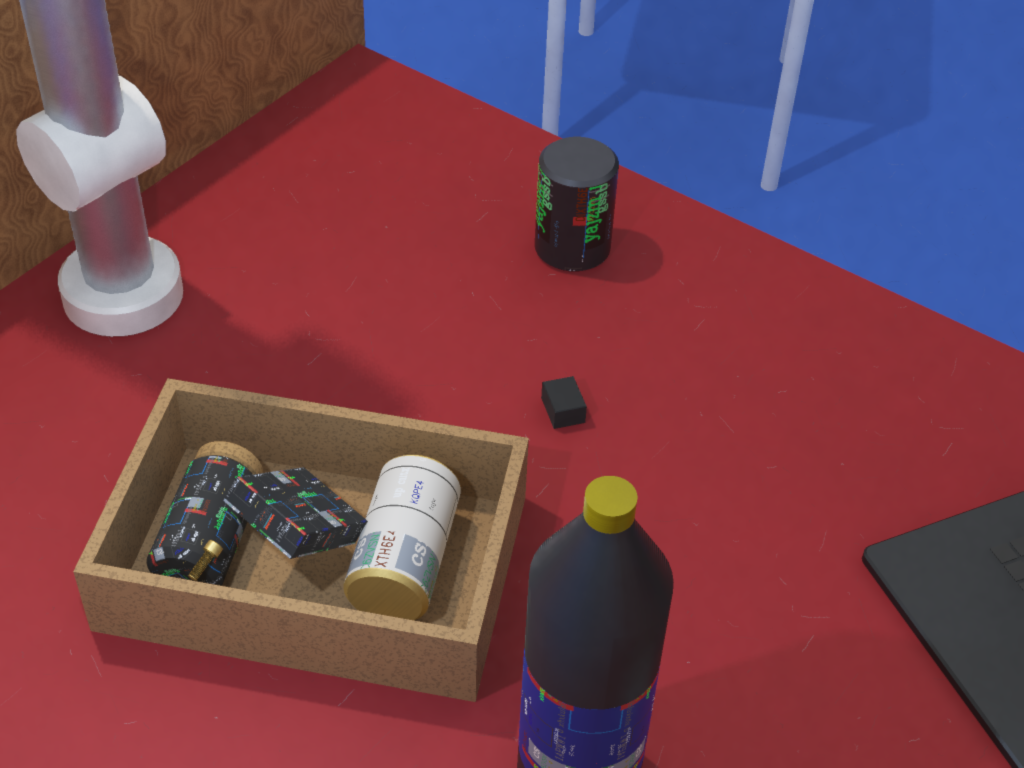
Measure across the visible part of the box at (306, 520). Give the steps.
Real size ≈ 8.4 cm
Edges: (252, 475), (338, 547)
Size in pixels = √((338 - 252)² + (547 - 475)²) = 112 px
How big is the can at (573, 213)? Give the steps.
Real size ≈ 12.6 cm
Edges: (568, 270), (581, 137)
Size in pixels = √((581 - 568)² + (270 - 137)²) = 134 px
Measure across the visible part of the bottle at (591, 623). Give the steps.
Real size ≈ 8.6 cm
Edges: (526, 619), (666, 628)
Size in pixels = √((666 - 526)² + (628 - 619)²) = 140 px
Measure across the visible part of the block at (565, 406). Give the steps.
Real size ≈ 4.2 cm
Edges: (555, 380), (572, 424)
Size in pixels = √((572 - 555)² + (424 - 380)²) = 47 px
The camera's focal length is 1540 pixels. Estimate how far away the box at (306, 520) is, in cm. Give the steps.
Distance = focal length · real size / size in pixels = 1540 · 8.4 / 112 = 115.5 cm
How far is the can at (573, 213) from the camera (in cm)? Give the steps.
Distance = focal length · real size / size in pixels = 1540 · 12.6 / 134 = 144.8 cm
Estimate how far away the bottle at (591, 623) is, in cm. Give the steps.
Distance = focal length · real size / size in pixels = 1540 · 8.6 / 140 = 94.6 cm
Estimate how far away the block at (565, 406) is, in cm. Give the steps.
Distance = focal length · real size / size in pixels = 1540 · 4.2 / 47 = 137.6 cm
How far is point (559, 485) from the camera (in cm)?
129.0
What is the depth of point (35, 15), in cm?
117.9
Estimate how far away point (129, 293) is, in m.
1.39
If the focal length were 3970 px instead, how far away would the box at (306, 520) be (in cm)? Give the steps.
Distance = focal length · real size / size in pixels = 3970 · 8.4 / 112 = 297.8 cm
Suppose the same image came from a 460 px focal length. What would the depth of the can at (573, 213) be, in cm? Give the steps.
Distance = focal length · real size / size in pixels = 460 · 12.6 / 134 = 43.3 cm
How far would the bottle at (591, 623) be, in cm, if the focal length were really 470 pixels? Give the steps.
Distance = focal length · real size / size in pixels = 470 · 8.6 / 140 = 28.9 cm
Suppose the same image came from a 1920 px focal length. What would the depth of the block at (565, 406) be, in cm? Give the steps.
Distance = focal length · real size / size in pixels = 1920 · 4.2 / 47 = 171.6 cm
